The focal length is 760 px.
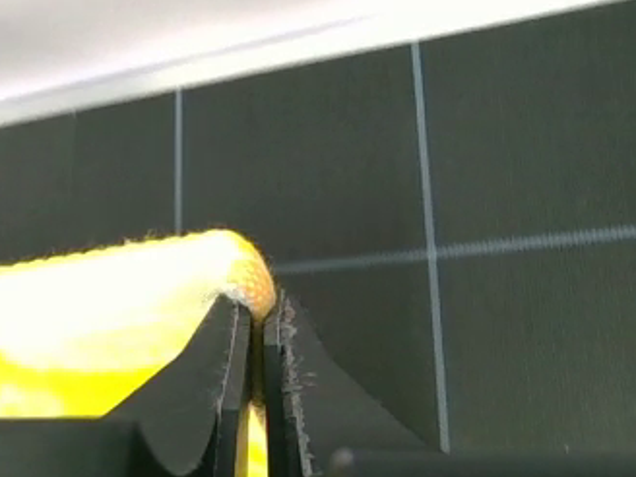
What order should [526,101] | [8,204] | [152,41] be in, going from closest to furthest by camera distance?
[526,101], [152,41], [8,204]

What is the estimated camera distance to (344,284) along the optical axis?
0.290 metres

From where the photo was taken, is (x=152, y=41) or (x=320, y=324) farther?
(x=152, y=41)

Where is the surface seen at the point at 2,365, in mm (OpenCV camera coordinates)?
(-66, 27, 155)

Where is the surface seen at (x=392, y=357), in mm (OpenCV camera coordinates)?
(27, 43, 279)

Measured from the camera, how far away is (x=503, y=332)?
0.883 ft

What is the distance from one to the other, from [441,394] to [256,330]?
0.494ft

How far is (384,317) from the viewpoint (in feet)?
0.928

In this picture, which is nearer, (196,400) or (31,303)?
(196,400)

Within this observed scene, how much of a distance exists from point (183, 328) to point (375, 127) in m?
0.170

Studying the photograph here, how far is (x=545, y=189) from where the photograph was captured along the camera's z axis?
274 millimetres

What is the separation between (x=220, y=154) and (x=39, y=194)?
0.092m

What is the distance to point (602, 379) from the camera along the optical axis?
0.256 metres

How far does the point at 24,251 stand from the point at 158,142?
0.081 meters

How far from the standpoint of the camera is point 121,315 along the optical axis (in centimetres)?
14.8

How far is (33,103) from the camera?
354 mm

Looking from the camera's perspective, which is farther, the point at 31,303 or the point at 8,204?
the point at 8,204

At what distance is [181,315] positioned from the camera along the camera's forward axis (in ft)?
0.478

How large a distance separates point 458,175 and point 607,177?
51 millimetres

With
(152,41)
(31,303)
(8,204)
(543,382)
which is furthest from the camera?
(8,204)

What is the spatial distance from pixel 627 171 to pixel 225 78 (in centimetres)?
16.3

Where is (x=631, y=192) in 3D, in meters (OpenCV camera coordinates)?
(0.107, -0.016, 0.265)

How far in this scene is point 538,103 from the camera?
0.281 meters
